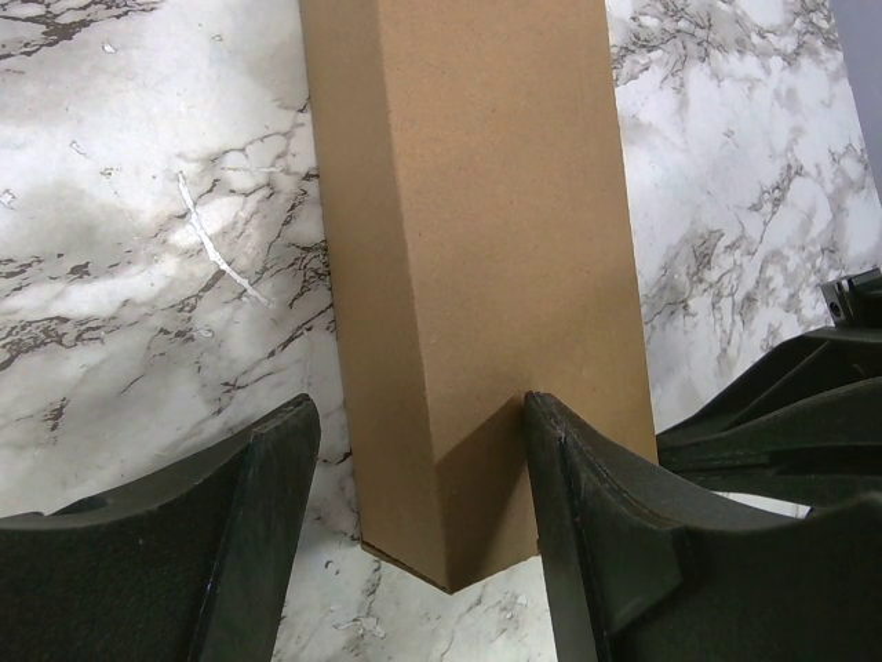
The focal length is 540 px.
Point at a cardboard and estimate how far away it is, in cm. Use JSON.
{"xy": [476, 206], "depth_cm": 14.3}
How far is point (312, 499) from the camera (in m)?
0.166
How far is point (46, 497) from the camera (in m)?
0.128
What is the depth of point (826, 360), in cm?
18.7
